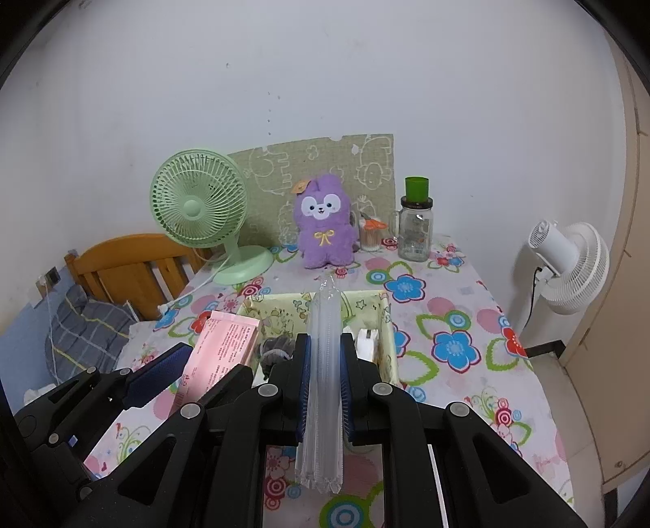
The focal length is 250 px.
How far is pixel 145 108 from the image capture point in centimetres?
47.6

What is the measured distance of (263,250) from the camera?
2.143 ft

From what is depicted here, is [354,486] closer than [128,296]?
Yes

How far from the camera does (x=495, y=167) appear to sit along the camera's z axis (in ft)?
1.711

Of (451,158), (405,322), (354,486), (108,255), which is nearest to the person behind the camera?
(354,486)

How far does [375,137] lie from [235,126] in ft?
1.172

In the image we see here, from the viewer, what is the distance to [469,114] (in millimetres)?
458

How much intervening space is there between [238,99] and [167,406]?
68.1 centimetres

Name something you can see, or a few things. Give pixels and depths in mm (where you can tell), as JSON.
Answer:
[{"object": "long clear plastic pack", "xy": [323, 316]}, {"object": "white fan", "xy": [569, 263]}, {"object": "floral tablecloth", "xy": [447, 325], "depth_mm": 377}, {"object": "pink packet", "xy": [222, 345], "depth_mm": 139}]

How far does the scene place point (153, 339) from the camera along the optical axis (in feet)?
1.402

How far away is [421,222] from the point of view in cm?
50.0

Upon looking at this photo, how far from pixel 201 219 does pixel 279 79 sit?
1.277 ft

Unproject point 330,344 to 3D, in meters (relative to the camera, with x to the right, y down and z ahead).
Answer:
(0.003, 0.031, 0.116)

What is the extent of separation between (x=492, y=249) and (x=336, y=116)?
1.975 feet

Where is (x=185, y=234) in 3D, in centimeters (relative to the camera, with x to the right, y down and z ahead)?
(-28.5, -9.0, 45.9)

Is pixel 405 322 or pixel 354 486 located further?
pixel 405 322

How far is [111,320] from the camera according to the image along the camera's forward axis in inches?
29.09

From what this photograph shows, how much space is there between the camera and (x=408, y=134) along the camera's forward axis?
0.517m
